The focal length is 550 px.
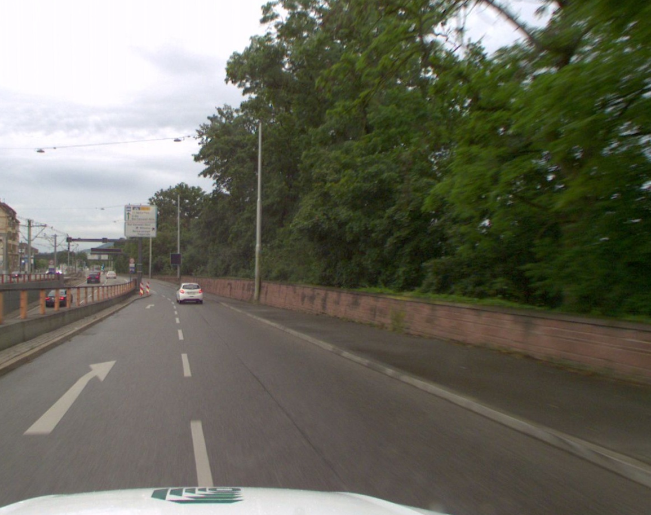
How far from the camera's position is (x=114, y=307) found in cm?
2896

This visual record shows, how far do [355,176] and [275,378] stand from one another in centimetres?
1476

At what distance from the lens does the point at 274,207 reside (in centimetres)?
4675

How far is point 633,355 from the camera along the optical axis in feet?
29.2

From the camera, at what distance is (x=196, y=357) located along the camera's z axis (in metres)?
10.6

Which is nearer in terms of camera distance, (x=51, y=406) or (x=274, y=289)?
(x=51, y=406)

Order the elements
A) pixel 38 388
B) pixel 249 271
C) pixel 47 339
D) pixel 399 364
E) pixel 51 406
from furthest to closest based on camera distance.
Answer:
pixel 249 271 > pixel 47 339 > pixel 399 364 > pixel 38 388 > pixel 51 406

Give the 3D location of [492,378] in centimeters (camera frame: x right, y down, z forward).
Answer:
(226, 172, 864)

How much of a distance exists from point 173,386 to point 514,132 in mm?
9294

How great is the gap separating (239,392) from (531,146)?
983 cm

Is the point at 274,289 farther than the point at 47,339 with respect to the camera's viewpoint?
Yes

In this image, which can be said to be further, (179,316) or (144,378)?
(179,316)

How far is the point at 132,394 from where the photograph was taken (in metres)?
6.97

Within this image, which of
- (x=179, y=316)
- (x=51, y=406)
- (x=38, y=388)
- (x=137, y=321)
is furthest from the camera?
(x=179, y=316)

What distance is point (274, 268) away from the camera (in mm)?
37102

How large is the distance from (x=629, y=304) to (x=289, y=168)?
37072 mm

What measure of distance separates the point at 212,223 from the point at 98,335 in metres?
51.7

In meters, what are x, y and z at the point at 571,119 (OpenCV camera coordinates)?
(3.80, -2.20, 10.34)

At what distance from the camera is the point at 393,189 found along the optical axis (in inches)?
797

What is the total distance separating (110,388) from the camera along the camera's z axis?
7167 millimetres

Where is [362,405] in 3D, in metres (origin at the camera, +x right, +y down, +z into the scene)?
(0.38, 1.75, 6.81)

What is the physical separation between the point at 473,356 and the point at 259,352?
414 centimetres

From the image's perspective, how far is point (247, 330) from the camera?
16.9 metres
